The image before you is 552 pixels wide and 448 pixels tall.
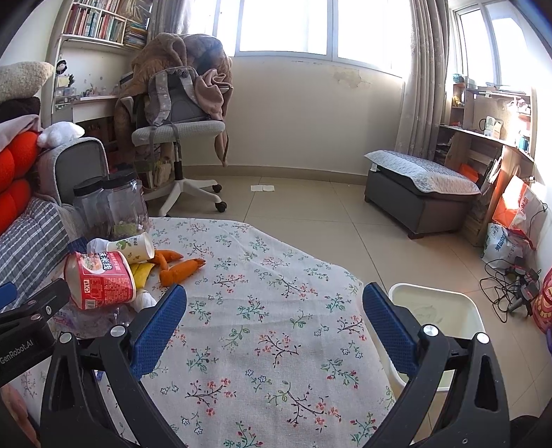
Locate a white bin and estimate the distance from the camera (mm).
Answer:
[438,319], 337 mm

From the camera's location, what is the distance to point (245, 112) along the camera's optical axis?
5.162 ft

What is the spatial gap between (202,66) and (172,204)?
0.86 meters

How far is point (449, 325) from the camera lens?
0.32 m

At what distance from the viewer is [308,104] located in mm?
1518

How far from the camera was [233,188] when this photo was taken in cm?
150.9

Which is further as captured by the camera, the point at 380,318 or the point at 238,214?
the point at 238,214

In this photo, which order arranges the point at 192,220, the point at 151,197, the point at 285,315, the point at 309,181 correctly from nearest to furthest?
the point at 285,315
the point at 192,220
the point at 151,197
the point at 309,181

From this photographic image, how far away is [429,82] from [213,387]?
6.553 ft

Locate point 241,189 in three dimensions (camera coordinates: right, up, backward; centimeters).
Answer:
(-24.5, 24.5, -150.0)

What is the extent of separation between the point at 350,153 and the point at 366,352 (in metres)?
1.72

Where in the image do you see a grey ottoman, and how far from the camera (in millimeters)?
(419,195), 911 millimeters

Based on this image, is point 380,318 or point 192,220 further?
point 192,220

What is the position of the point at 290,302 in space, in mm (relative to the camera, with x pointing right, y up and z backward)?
(22, -117, -311)

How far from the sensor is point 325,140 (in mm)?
1643

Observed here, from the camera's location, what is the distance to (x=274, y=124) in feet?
5.28

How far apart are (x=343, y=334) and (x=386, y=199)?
3.710 feet

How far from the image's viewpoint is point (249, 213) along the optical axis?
1.17m

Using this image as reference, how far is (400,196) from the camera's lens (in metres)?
1.05

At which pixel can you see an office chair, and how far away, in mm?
(177, 136), 836 mm

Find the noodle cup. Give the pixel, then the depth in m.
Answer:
(98, 281), 0.205 m
